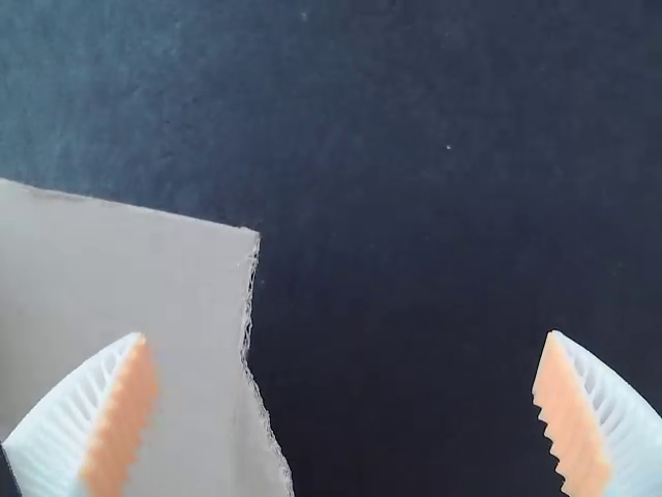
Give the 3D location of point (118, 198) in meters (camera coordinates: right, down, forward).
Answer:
(-0.132, -0.037, 0.317)

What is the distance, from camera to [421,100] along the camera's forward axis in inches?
12.08

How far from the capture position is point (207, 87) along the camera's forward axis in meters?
0.325

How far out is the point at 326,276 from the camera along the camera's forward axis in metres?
0.294

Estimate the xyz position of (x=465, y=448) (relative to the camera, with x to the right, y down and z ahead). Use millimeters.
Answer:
(64, 95, 268)

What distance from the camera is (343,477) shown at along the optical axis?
27.2cm

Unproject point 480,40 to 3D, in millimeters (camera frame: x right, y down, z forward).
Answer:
(85, -132, 311)

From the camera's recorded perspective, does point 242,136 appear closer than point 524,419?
No

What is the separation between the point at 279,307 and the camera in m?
0.294

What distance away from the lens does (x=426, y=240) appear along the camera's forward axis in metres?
0.291

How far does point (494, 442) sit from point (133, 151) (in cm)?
26.4

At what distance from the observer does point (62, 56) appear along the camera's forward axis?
34.8 centimetres

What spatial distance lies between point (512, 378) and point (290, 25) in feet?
0.800

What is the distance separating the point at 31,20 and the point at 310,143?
0.280 m

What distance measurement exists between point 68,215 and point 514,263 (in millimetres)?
259

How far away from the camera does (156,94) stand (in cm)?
32.8

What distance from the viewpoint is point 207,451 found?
27.9 cm

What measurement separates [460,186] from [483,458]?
143 millimetres

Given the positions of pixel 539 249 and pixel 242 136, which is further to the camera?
pixel 242 136

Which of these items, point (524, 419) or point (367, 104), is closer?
point (524, 419)

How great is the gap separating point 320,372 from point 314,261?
0.188 feet
